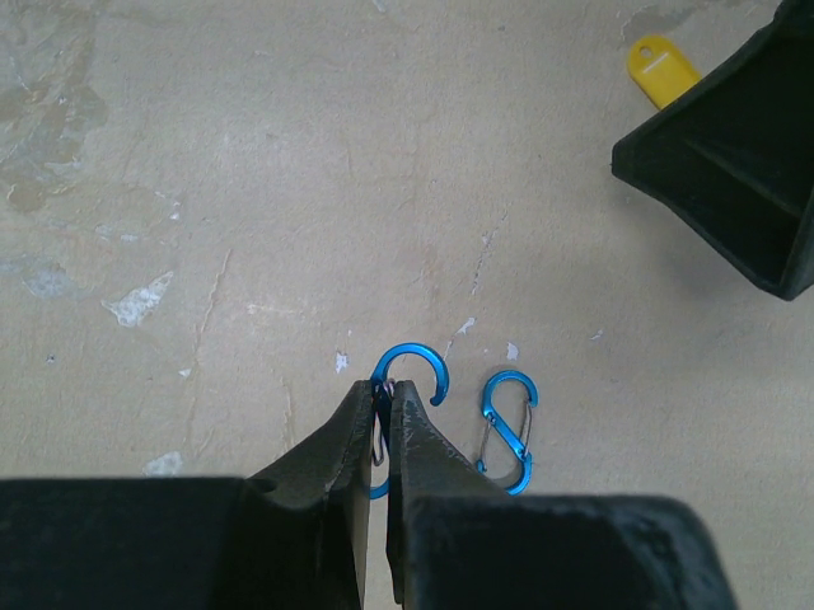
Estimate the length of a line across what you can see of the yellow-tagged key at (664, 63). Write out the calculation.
Actual size: about 2.3 cm
Opposite edges: (639, 85), (679, 51)
Size in the image = sqrt((679 - 639)^2 + (85 - 51)^2) = 52 px
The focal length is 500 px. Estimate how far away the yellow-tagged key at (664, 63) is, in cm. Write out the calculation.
Distance from the camera = focal length * actual size / size in the image = 500 * 2.3 / 52 = 22.1 cm
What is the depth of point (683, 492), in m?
0.209
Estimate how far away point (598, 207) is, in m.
0.209
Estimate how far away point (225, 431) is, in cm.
20.3
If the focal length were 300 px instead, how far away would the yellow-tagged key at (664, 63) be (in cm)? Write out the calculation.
Distance from the camera = focal length * actual size / size in the image = 300 * 2.3 / 52 = 13.3 cm
